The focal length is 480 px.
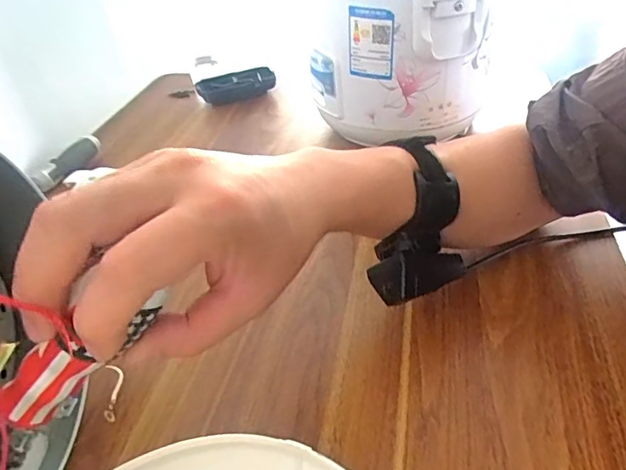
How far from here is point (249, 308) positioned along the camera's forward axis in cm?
23.2

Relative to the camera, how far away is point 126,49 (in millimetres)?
767

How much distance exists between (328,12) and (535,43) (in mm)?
702

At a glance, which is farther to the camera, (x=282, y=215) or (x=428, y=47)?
(x=428, y=47)

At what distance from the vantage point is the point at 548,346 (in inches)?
12.81

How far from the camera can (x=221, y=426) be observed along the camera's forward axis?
1.023 feet

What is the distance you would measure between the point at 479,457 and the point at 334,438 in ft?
0.281

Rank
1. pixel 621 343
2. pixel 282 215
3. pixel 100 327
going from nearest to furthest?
pixel 100 327
pixel 282 215
pixel 621 343

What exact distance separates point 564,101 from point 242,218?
263 mm

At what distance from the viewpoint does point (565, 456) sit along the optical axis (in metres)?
0.267

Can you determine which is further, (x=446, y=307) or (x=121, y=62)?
(x=121, y=62)

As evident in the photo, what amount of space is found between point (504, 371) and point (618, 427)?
0.234 ft

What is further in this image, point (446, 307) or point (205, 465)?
point (446, 307)

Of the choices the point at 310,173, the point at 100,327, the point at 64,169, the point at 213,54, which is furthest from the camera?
the point at 213,54

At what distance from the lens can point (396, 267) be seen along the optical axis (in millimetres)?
309

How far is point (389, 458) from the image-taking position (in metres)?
0.281

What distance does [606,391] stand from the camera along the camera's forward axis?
0.293 meters

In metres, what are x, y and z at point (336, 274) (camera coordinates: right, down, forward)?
(0.021, 0.033, 0.402)

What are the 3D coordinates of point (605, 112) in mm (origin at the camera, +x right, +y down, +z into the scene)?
(191, -80, 300)

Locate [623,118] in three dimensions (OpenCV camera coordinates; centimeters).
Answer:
(20.0, -7.5, 29.4)

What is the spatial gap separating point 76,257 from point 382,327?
0.750 ft

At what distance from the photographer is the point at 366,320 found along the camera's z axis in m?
0.363

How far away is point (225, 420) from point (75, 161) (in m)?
0.399
